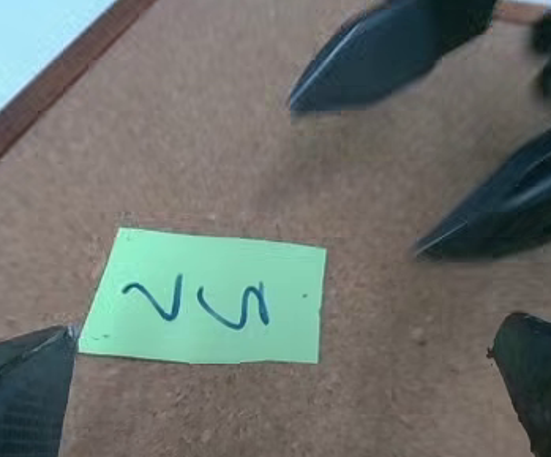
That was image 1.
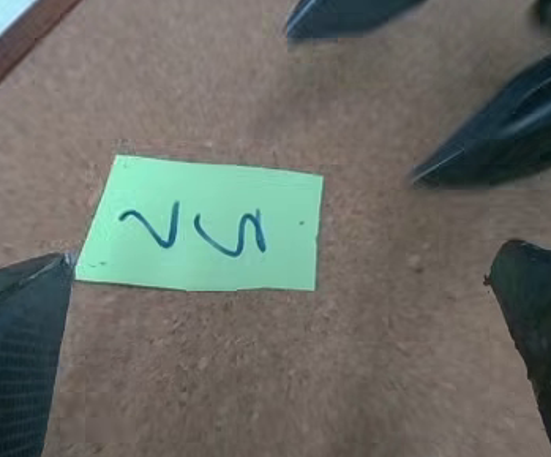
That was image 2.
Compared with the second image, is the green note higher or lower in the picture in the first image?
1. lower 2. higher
1
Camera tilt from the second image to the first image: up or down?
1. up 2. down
1
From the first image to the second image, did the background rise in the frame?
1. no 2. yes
2
